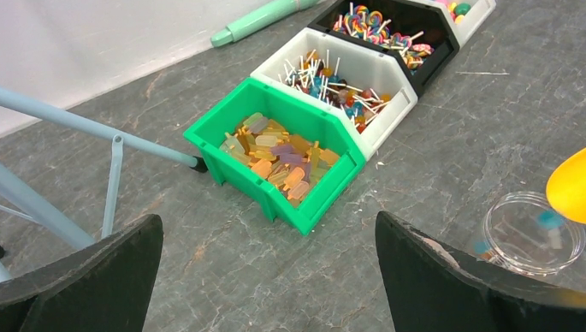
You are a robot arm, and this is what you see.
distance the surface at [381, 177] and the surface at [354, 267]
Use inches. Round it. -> 5
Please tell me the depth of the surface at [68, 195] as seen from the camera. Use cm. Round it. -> 50
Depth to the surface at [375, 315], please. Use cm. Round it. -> 36
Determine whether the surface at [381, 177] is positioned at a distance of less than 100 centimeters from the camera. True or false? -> true
